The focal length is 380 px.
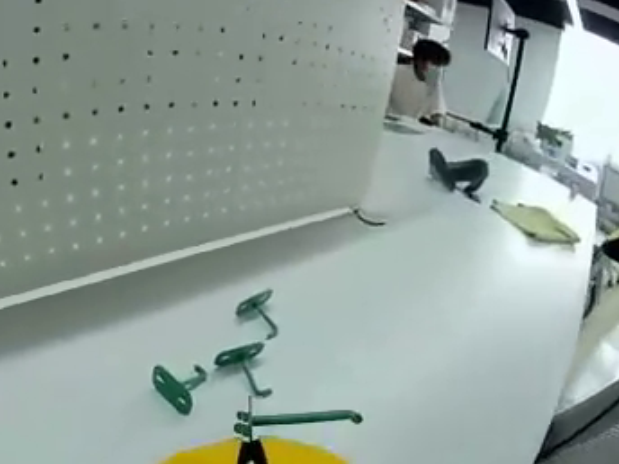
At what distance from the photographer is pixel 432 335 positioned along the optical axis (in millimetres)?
393

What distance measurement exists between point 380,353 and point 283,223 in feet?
0.815

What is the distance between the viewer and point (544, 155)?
2830 mm

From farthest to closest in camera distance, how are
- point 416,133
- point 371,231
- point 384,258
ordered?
point 416,133, point 371,231, point 384,258

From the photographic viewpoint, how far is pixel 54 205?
28.8 cm

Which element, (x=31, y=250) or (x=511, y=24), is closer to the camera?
(x=31, y=250)

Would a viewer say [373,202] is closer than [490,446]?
No

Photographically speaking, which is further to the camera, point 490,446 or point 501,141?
point 501,141

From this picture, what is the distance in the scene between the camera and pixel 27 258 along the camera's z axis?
0.285 meters

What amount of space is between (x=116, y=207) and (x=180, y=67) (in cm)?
15.1

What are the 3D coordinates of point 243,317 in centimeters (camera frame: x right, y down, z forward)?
(-6.3, 8.3, 35.8)

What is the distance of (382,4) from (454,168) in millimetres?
564

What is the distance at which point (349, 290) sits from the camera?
44.0cm

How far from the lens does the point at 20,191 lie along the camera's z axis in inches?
10.12

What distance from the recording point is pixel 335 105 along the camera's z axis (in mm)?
501

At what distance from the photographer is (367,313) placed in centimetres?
40.5

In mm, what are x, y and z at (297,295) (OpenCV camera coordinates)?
(-12, 69, 409)

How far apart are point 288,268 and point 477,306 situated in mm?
257

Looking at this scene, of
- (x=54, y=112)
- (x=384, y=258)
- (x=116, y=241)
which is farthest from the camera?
(x=384, y=258)

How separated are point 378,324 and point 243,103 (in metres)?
0.277

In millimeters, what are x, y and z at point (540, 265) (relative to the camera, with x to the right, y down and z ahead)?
(457, 54, 644)

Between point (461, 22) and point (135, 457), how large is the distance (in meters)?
6.233

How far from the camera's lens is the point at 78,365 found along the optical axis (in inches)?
9.99
